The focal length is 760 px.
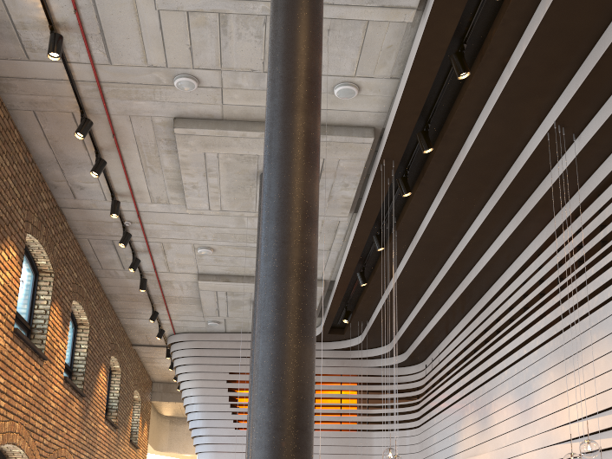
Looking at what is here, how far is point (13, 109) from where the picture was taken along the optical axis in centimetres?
889

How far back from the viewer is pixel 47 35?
7649 millimetres

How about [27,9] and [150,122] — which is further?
[150,122]

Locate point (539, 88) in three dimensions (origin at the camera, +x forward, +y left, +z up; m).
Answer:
(7.77, -2.25, 1.34)

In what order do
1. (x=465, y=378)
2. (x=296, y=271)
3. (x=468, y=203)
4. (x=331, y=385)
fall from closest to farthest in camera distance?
(x=296, y=271)
(x=468, y=203)
(x=465, y=378)
(x=331, y=385)

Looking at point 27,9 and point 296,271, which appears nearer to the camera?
point 296,271

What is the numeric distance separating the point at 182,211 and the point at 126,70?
353 centimetres

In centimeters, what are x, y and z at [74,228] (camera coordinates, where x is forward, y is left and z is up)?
(1207, 369, 3)

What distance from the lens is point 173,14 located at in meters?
7.37

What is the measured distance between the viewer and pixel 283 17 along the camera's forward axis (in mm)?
5405

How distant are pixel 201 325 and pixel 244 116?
29.3 feet

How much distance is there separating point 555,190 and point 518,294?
228 centimetres

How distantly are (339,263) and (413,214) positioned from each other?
2.67 metres

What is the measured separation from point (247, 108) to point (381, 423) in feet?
32.8

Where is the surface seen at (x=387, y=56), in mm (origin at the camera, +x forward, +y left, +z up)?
(7944, -797, 1706)

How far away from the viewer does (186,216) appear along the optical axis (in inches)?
457

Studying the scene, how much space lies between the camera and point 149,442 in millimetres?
26336

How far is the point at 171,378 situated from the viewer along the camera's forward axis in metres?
22.6

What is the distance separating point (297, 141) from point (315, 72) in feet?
1.86

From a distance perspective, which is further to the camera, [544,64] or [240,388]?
[240,388]

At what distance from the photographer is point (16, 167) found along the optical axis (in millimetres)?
9332

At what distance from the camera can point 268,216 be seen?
486cm

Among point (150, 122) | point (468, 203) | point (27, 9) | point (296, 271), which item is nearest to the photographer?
point (296, 271)
